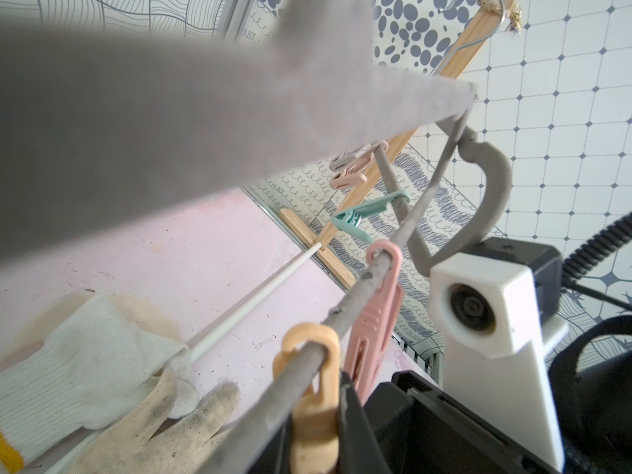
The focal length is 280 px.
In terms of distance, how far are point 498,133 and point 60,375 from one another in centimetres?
58.7

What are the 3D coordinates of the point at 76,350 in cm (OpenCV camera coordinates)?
(-21.2, 9.4, 24.4)

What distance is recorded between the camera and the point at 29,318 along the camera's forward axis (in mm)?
263

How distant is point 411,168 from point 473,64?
163 millimetres

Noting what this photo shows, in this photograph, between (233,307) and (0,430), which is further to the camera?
(233,307)

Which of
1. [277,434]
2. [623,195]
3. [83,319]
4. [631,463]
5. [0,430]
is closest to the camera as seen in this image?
[277,434]

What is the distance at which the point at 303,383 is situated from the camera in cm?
6.4

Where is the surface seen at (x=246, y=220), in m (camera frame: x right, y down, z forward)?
(-0.131, -0.028, 0.516)

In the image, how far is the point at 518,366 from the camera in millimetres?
113

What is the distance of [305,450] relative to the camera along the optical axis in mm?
64

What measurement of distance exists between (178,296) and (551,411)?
369 millimetres

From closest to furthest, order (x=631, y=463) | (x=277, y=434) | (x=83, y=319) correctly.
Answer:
1. (x=277, y=434)
2. (x=631, y=463)
3. (x=83, y=319)

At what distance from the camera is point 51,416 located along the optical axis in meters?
0.220

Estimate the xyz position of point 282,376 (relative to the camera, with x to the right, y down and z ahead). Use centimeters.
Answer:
(-0.8, 3.0, 6.5)

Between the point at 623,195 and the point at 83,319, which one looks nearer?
the point at 83,319

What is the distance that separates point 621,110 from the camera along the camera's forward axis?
0.362 m

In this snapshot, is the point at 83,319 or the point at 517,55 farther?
the point at 517,55

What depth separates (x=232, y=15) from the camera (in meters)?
0.490

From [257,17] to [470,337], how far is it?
58.6cm

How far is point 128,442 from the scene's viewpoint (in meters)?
0.233

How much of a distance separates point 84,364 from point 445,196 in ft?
1.723

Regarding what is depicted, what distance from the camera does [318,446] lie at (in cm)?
6.5

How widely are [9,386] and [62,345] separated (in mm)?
38
